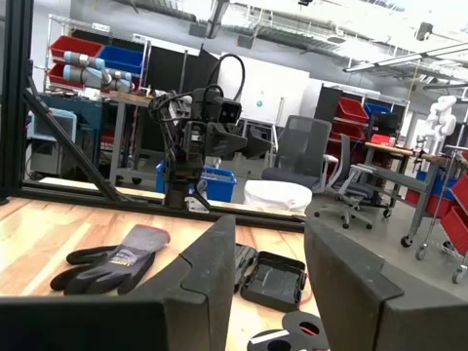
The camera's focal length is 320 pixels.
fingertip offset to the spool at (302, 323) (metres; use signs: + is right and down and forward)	(0.06, 0.25, 0.21)
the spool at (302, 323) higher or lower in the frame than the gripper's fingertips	lower
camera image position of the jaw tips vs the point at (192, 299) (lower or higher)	higher
